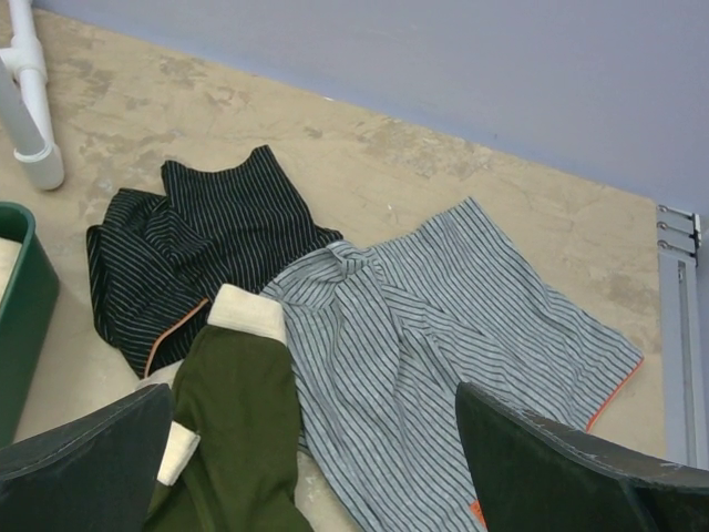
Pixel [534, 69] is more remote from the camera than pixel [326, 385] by 12.1 cm.
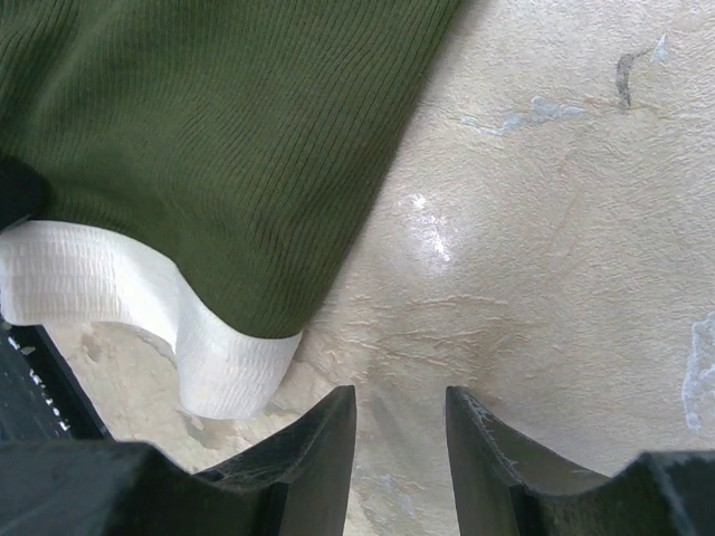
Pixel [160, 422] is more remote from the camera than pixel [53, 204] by 4.6 cm.
